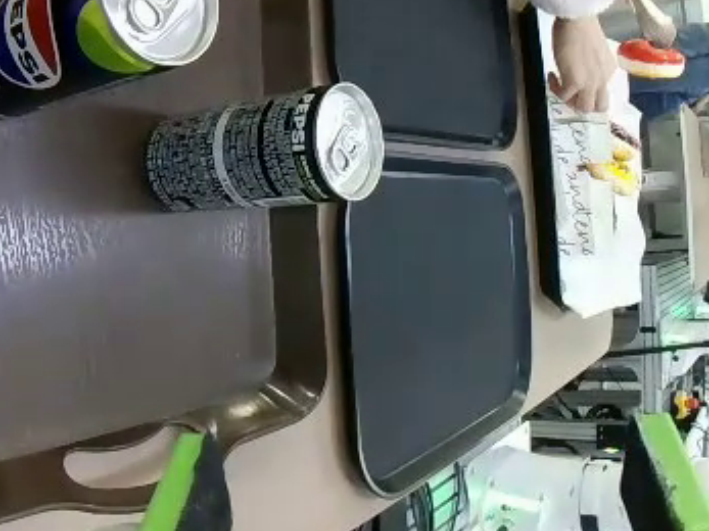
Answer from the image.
Is distance camera to the spot at (287,311) smaller than 94 cm? (yes/no) Yes.
Looking at this photo, what's the depth of the spot at (630,244)? No need to be exact. Reply in plain English. It's 107 cm away.
Need depth of the spot at (560,503) from the camera. No need to be exact. Reply in plain English. Around 104 cm.
the depth at the spot at (620,162)? No need to be exact. Reply in plain English. Depth: 100 cm.
